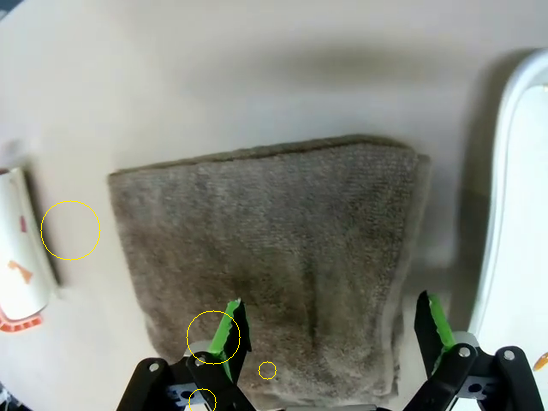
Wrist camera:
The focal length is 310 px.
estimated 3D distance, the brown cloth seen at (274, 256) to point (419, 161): 3.1 inches.
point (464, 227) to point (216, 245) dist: 4.8 inches.
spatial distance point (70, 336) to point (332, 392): 9.3 inches.
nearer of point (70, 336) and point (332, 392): Point (332, 392).
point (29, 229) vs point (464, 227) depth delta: 2.0 inches.
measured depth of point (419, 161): 4.6 inches.
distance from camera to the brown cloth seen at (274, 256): 5.8 inches.
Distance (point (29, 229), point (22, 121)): 3.2 inches.
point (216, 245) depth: 6.0 inches.
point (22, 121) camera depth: 6.8 inches.
